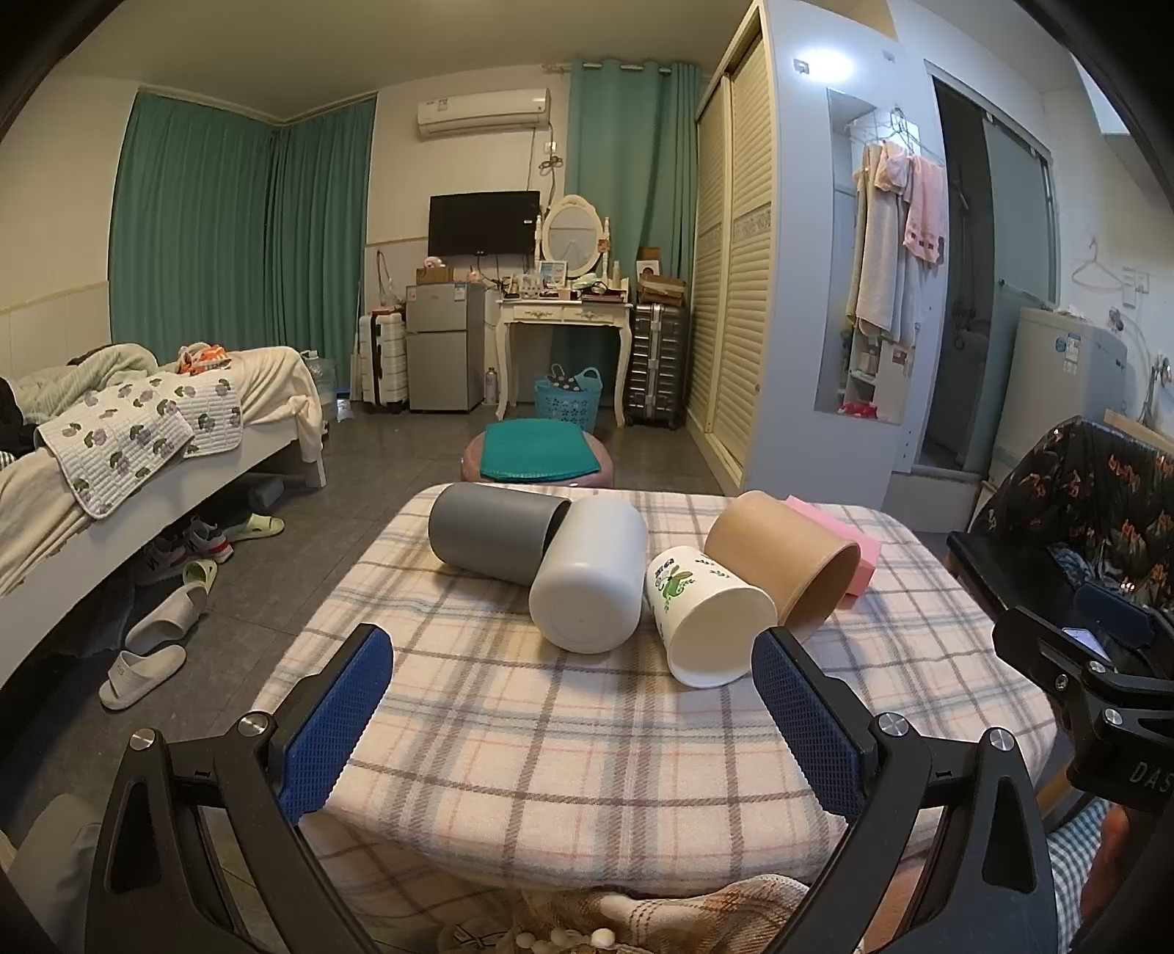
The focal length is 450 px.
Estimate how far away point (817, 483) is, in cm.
143.5
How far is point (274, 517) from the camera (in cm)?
136.6
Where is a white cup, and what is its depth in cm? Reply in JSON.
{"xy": [711, 614], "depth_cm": 23.7}
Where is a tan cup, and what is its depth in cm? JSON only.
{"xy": [776, 548], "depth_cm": 26.7}
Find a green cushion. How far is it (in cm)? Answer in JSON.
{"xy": [532, 448], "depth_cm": 76.4}
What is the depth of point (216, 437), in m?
1.002
